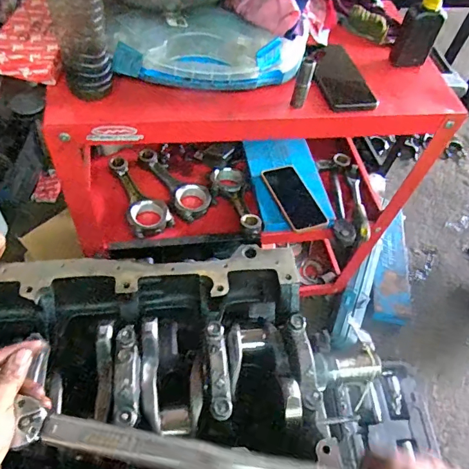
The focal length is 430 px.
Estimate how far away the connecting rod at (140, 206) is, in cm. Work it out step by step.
Endpoints: (119, 156), (156, 235)
True span ≈ 18.4 cm
Span in pixels = √((156 - 119)² + (235 - 156)²) = 87 px
Distance = focal length · true span / span in pixels = 430 · 18.4 / 87 = 90.9 cm
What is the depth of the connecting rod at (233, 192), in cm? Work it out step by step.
Endpoints: (222, 167), (247, 233)
True span ≈ 14.7 cm
Span in pixels = √((247 - 222)² + (233 - 167)²) = 71 px
Distance = focal length · true span / span in pixels = 430 · 14.7 / 71 = 89.0 cm
